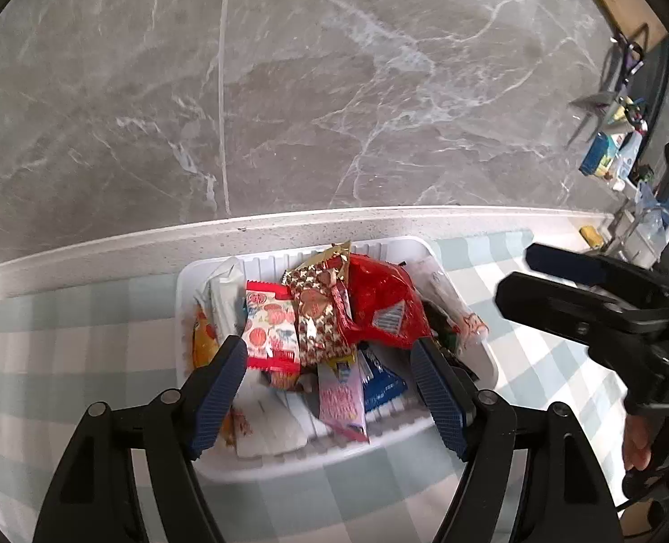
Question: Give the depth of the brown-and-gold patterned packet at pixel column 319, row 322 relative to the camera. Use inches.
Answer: 7.4 in

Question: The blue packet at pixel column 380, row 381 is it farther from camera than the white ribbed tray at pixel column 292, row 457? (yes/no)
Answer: yes

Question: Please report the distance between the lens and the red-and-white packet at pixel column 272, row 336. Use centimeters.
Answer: 18.1 cm

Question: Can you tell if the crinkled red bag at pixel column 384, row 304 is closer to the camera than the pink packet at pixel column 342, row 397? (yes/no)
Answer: no

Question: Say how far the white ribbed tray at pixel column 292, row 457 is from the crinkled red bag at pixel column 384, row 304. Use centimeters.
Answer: 13.3 cm

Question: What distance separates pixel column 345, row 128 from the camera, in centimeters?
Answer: 22.1 cm

